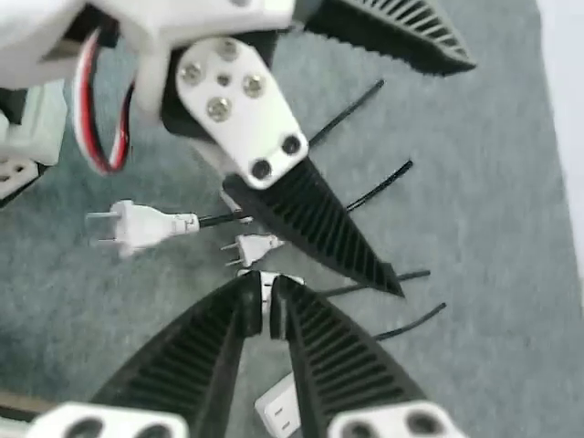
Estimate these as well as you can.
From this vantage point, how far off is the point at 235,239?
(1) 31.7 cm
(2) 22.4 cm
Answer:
1
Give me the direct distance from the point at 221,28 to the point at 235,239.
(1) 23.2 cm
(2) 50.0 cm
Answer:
1
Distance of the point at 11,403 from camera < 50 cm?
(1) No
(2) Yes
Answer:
2
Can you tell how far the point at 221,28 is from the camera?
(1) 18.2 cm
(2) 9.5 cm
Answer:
2
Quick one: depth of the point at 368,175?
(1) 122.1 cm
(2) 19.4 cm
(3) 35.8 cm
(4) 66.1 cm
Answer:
3
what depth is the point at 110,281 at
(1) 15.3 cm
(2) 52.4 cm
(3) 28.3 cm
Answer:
3
